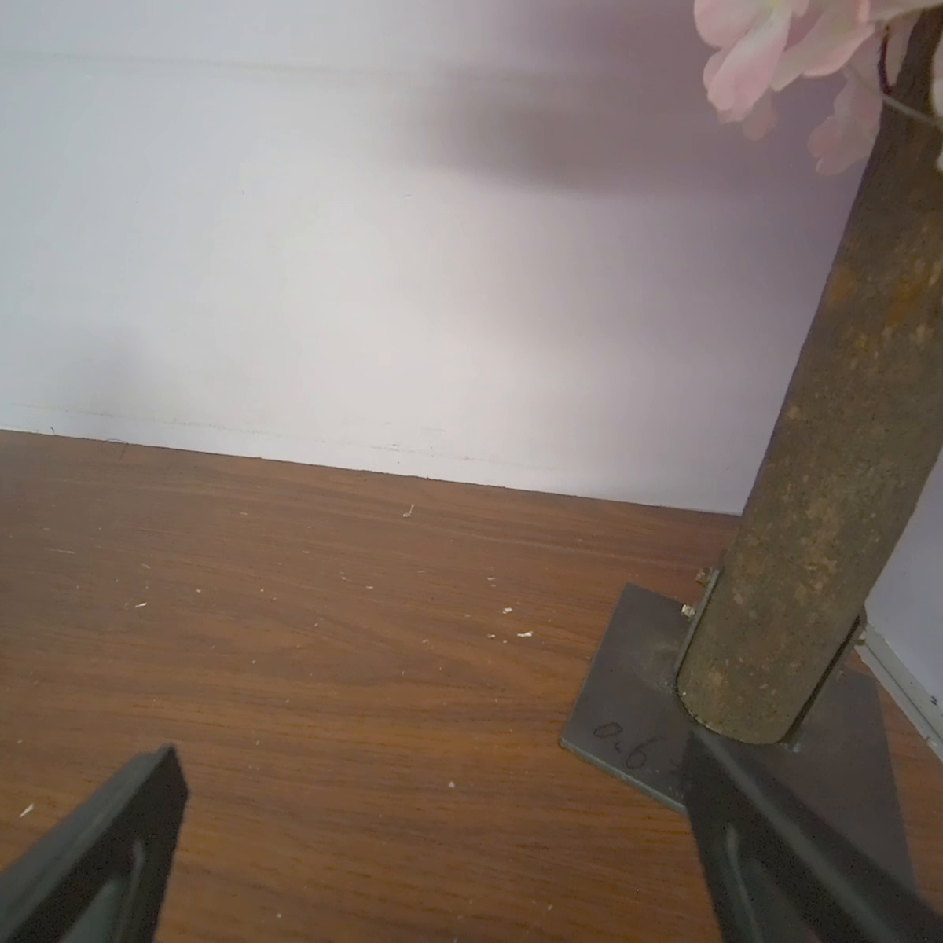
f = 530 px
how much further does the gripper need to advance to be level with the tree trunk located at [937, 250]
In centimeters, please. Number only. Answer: 12
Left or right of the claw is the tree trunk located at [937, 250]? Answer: right
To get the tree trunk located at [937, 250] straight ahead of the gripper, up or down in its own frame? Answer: up
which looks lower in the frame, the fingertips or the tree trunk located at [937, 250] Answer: the fingertips
